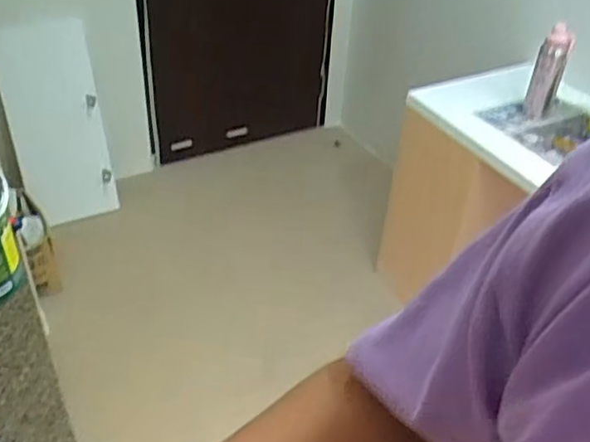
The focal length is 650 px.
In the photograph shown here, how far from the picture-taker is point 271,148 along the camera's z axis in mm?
2779

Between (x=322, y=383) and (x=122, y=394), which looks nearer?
(x=322, y=383)

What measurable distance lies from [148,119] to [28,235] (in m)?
0.745

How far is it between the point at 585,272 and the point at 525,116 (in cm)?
172.6

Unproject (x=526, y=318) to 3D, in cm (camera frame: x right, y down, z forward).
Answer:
(8.5, 3.6, 25.2)

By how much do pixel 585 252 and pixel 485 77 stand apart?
1.796 metres

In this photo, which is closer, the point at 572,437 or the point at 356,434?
the point at 572,437

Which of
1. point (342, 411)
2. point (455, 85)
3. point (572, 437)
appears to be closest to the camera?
point (572, 437)

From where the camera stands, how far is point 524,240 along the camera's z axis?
263mm

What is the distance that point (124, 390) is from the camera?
2.418 meters

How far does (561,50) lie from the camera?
5.559ft

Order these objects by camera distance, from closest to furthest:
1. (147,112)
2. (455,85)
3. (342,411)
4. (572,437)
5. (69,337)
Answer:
(572,437), (342,411), (455,85), (69,337), (147,112)

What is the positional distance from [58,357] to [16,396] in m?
1.313

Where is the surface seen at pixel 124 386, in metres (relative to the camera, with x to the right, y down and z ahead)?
(-0.646, 0.624, 2.419)

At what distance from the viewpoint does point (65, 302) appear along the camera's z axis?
2.244 m

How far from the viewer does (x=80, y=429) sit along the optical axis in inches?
89.61

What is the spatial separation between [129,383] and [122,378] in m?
0.037

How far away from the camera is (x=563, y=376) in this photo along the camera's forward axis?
0.756ft

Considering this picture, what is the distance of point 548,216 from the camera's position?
25.7 cm

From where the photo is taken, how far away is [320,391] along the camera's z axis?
0.408 meters

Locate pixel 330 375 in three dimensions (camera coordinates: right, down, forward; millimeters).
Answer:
(22, 97, 414)

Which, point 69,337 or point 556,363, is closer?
point 556,363

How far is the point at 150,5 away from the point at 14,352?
1472 millimetres
